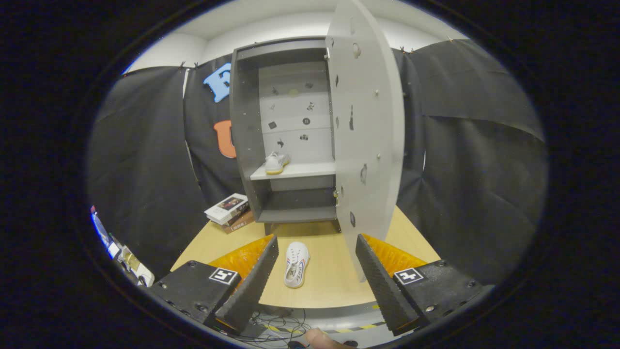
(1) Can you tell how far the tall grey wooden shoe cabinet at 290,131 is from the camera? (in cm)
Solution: 73.8 cm.
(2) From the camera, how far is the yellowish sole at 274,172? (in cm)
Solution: 56.3 cm.
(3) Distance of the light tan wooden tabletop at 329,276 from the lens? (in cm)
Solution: 45.0 cm.
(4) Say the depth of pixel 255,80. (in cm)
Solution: 56.9 cm.
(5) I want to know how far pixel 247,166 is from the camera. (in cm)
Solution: 56.2 cm.
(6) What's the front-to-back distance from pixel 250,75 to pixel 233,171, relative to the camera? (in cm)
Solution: 44.8 cm.
